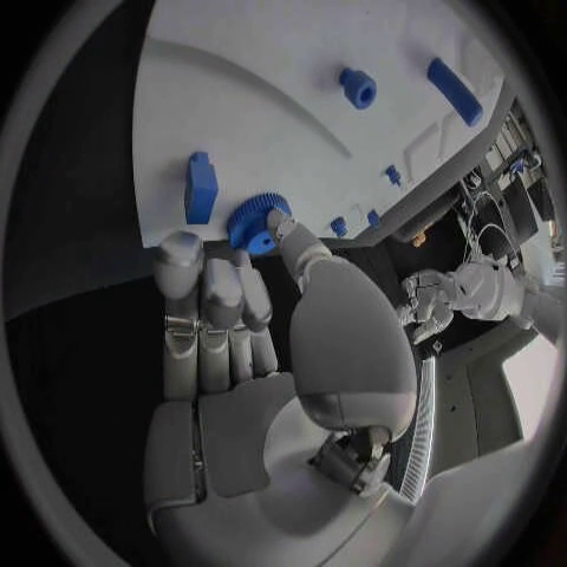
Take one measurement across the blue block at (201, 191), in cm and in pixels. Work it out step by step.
Physical size ~ 3.1 cm
Edges: (201, 152), (201, 223)
Size in pixels = 223 - 152 = 71 px
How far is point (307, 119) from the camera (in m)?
0.08
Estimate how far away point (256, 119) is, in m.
0.07
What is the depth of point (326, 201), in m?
0.17
